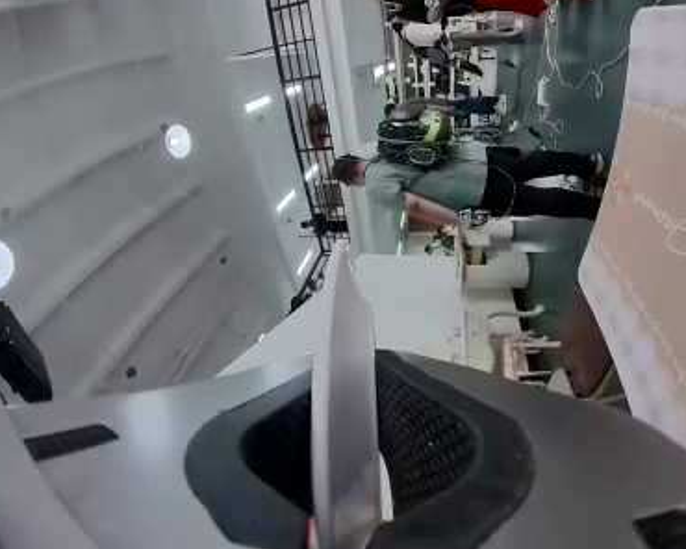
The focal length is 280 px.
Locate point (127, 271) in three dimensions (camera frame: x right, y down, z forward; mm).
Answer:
(-4145, 108, 4813)

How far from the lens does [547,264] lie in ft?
6.897

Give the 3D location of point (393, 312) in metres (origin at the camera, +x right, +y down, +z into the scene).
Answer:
(0.552, 0.425, 3.084)

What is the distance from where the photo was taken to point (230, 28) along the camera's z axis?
387.2 centimetres

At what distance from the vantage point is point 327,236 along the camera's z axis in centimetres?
664.2

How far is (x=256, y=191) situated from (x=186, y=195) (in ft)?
5.270

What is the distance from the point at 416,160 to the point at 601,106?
118.2 centimetres

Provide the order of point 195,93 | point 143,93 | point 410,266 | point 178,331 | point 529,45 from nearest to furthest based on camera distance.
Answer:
point 529,45 < point 410,266 < point 143,93 < point 195,93 < point 178,331

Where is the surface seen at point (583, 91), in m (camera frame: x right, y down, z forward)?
(1.536, -1.096, 1.166)

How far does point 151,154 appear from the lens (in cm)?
470.6

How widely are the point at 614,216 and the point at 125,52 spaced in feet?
21.148

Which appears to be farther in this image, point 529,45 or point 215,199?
point 215,199

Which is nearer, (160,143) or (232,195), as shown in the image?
(160,143)

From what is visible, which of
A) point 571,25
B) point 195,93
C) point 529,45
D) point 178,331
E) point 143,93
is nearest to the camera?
point 571,25

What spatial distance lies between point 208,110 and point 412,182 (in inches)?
226.45

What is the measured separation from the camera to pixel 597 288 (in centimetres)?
49.6

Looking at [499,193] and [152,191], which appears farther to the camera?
[152,191]

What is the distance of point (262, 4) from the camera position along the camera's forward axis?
349.5 centimetres

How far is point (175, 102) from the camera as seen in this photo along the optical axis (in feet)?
15.455

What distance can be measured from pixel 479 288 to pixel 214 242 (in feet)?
19.557

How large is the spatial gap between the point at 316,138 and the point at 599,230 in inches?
210.60

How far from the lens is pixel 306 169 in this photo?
231.98 inches

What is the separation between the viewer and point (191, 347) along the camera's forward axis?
6.315 meters
